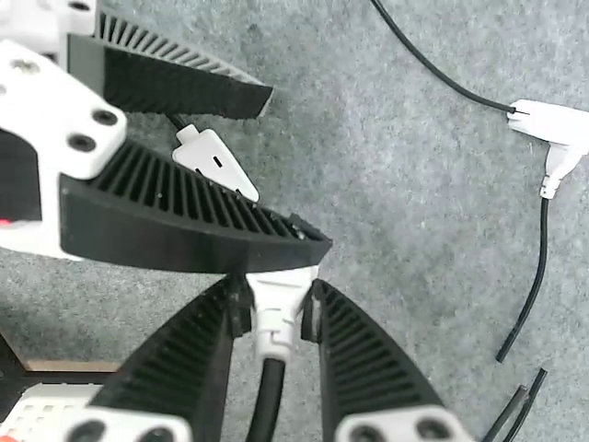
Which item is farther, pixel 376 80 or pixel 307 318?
pixel 376 80

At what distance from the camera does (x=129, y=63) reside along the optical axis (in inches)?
5.07

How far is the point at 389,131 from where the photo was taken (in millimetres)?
267

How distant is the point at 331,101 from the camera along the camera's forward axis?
10.12 inches

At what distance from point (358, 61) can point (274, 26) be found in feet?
0.178

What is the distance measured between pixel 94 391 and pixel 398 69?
276 millimetres

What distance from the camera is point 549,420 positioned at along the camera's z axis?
338 mm

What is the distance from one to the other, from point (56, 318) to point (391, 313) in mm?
216

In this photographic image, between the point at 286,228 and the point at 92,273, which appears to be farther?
the point at 92,273

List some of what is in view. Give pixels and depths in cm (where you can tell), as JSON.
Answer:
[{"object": "black cord", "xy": [265, 405]}, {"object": "white plug", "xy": [277, 318], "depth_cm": 11.6}]

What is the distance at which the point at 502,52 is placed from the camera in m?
0.270

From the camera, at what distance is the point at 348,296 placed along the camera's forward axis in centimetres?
28.4

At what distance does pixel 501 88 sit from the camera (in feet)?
0.902

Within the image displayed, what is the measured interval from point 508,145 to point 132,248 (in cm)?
26.8

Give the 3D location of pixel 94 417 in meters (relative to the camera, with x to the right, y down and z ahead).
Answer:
(-0.037, 0.034, 0.073)

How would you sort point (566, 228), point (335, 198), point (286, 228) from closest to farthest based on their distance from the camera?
1. point (286, 228)
2. point (335, 198)
3. point (566, 228)

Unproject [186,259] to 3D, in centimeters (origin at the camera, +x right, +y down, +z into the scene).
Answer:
(-2.7, 0.9, 9.5)

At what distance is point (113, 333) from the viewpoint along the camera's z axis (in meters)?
0.261
